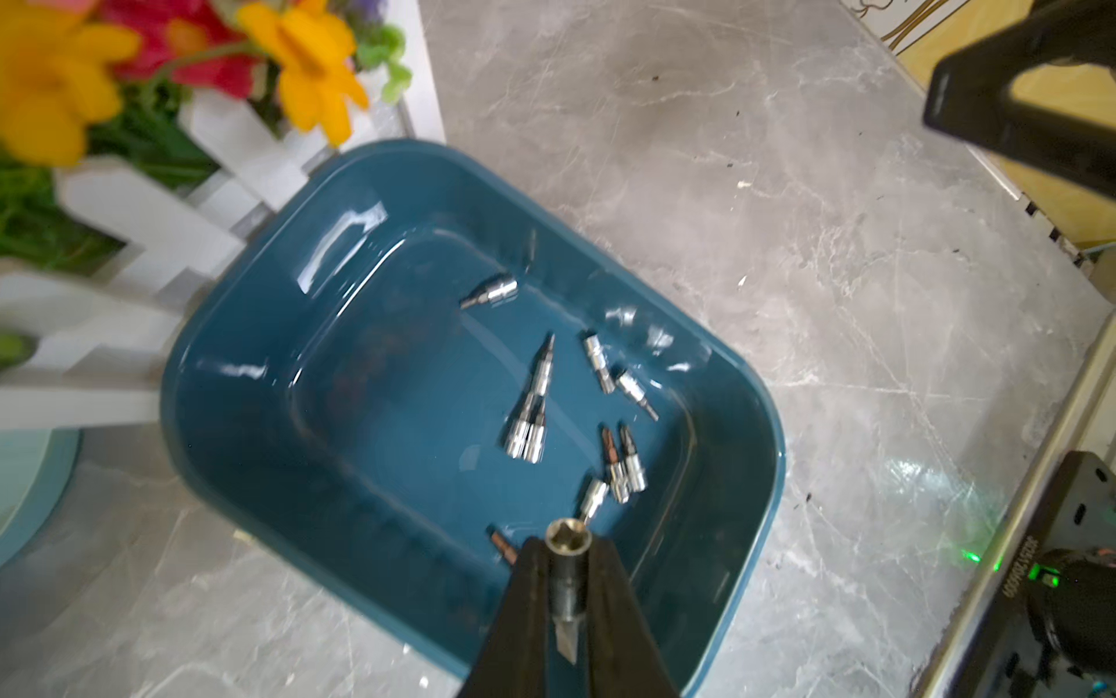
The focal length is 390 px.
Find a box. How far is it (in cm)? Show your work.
Position in the image: (242, 423)
Edges: (239, 260), (735, 613)
Size in pixels = √((735 − 239)² + (613 − 260)²) = 609 px
True size ≈ 24.4 cm
Depth = focal length × true size ÷ size in pixels = 390 × 24.4 ÷ 609 = 15.6 cm
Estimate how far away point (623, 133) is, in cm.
27.1
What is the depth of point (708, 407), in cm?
22.2
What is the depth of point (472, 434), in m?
0.22
